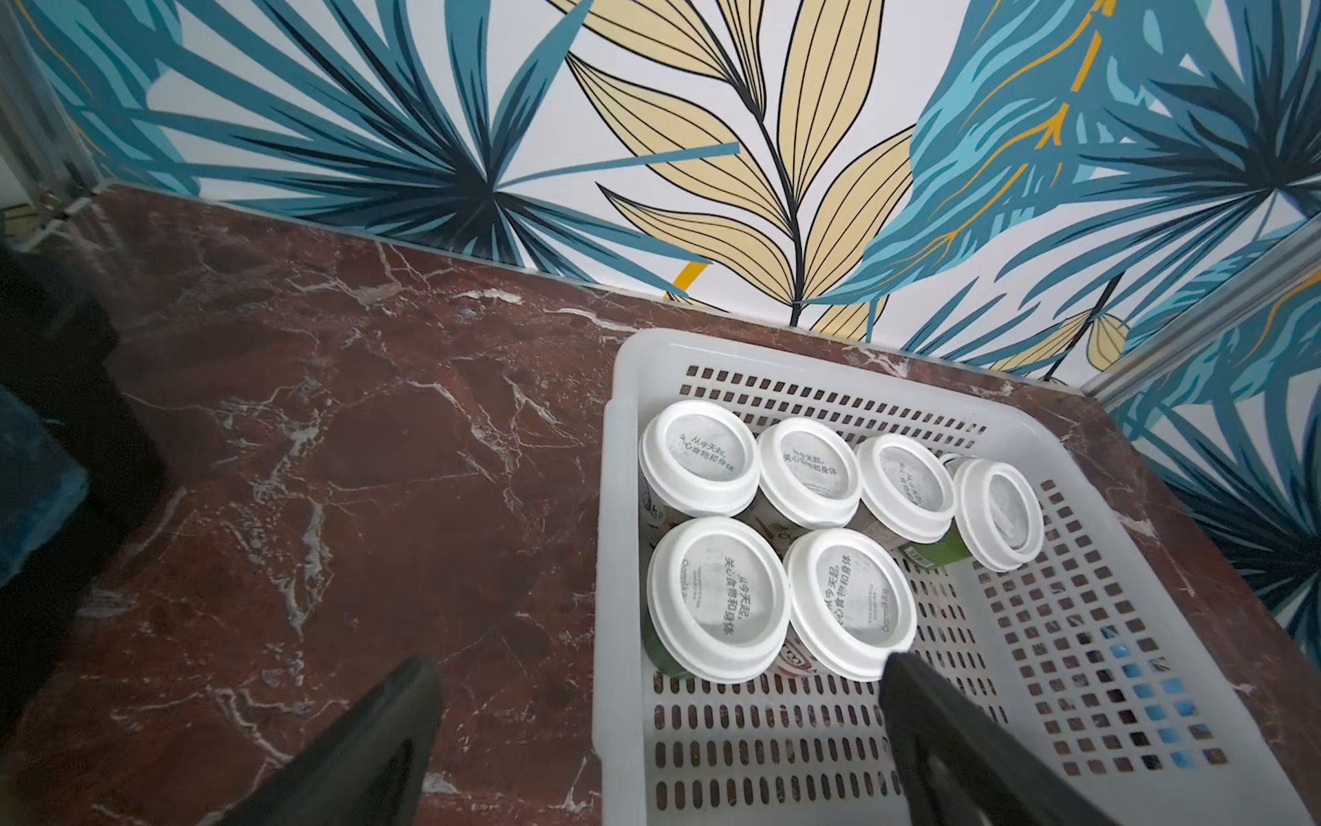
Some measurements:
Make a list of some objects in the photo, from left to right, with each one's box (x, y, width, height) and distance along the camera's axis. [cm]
white plastic basket: [593, 330, 717, 496]; 30.3 cm
cup with white lid: [638, 399, 122, 152]; 27.4 cm
cup with white lid: [643, 517, 146, 166]; 22.4 cm
cup with white lid: [739, 418, 121, 136]; 28.7 cm
cup with white lid: [776, 529, 140, 152]; 24.8 cm
cup with white lid: [850, 434, 106, 114]; 31.4 cm
cup with white lid: [894, 457, 150, 116]; 32.1 cm

